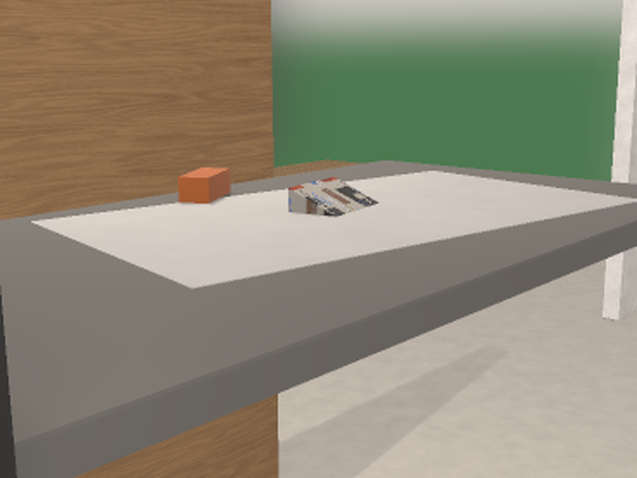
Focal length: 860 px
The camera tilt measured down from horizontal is 12 deg.
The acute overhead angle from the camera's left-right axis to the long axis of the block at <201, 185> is 78 deg.
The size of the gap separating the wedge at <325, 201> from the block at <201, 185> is 11.3cm.
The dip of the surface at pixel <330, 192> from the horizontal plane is 24 deg.
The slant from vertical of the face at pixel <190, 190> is 0 deg.
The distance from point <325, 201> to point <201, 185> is 16.0cm.
